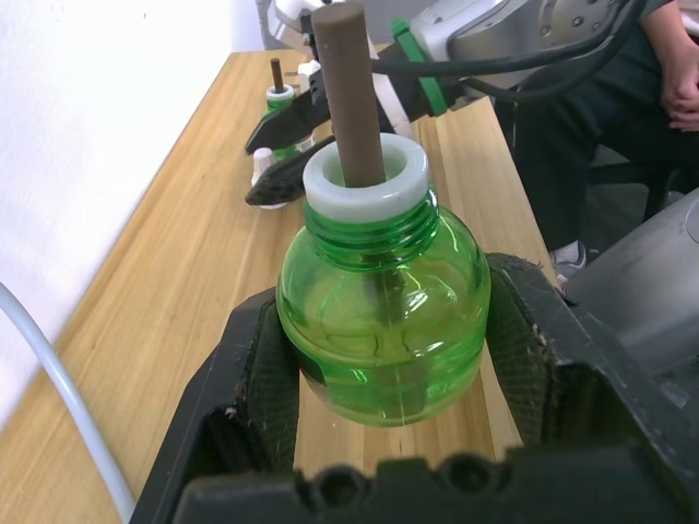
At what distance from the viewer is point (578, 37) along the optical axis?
0.23 metres

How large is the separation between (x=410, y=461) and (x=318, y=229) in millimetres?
40

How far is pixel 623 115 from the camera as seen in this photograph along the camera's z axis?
906 millimetres

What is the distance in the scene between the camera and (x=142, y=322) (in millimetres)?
272

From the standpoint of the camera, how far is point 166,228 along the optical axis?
0.33 metres

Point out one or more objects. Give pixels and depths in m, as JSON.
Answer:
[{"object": "green bottle", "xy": [382, 329], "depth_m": 0.077}]

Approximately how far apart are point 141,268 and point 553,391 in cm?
29.9

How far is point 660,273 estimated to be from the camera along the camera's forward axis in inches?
10.13

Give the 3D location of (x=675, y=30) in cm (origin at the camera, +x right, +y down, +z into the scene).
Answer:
(62.6, -44.6, 81.5)

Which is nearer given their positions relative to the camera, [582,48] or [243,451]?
[243,451]

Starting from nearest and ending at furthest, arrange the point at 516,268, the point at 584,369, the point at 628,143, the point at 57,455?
the point at 584,369 → the point at 516,268 → the point at 57,455 → the point at 628,143

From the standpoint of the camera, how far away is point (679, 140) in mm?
894

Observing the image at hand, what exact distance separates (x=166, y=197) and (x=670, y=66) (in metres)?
0.97

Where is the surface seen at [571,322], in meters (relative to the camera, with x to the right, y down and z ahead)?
(0.035, 0.010, 0.068)

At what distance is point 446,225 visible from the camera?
84 mm

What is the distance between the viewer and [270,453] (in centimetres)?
6.9

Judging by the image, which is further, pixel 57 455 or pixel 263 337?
pixel 57 455

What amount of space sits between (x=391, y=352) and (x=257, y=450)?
2.8 centimetres
